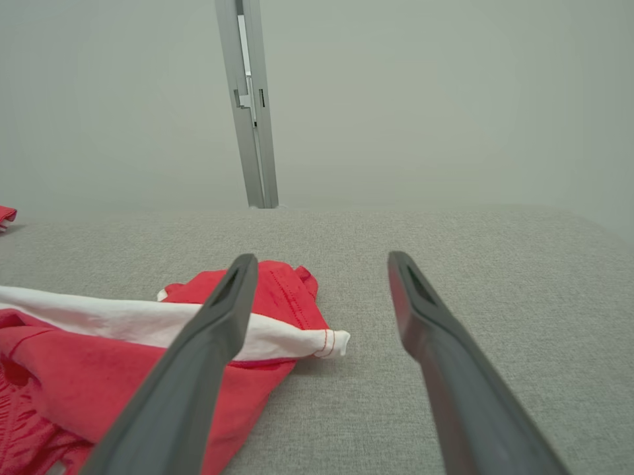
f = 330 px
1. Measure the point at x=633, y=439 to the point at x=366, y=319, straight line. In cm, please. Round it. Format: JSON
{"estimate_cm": 17}
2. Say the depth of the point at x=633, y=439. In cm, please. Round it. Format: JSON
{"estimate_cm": 18}
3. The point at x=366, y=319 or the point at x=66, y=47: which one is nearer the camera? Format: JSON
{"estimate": "point at x=366, y=319"}
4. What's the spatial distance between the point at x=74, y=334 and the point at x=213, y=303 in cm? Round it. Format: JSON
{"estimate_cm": 15}
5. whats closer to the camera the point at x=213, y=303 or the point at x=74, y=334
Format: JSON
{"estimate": "point at x=213, y=303"}
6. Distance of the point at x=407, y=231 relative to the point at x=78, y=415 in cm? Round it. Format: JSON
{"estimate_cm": 34}
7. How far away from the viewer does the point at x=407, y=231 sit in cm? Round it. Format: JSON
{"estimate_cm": 39}
